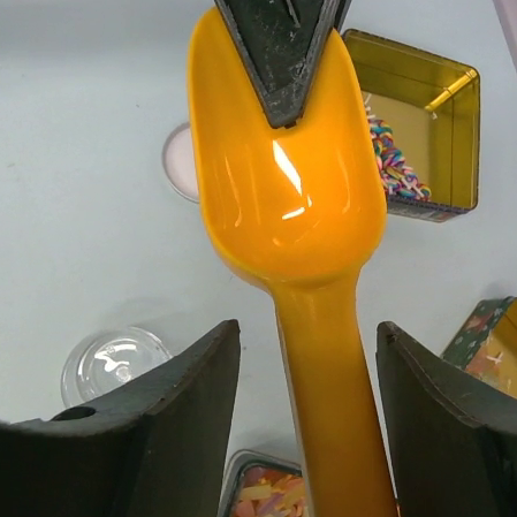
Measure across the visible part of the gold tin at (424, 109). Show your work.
True span ≈ 18.9 cm
Edges: (408, 46), (453, 217)
Apparent span = √((453 − 408)² + (217 − 46)²) = 177 px
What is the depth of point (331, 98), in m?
0.165
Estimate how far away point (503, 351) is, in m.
0.526
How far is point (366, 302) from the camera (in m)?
0.485
